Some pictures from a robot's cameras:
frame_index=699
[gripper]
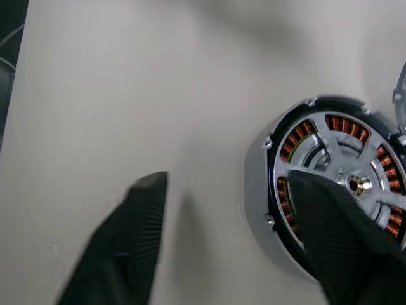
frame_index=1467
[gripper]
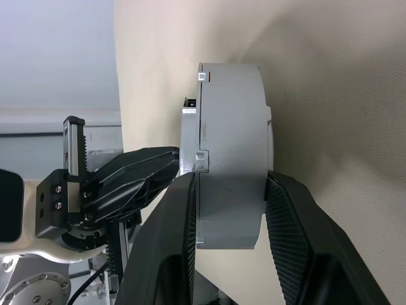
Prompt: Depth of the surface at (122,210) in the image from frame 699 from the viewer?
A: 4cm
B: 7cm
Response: B: 7cm

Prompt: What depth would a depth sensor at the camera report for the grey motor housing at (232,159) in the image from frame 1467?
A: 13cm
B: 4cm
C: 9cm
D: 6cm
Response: C: 9cm

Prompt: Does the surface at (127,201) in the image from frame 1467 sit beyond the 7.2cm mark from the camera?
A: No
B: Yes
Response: B: Yes

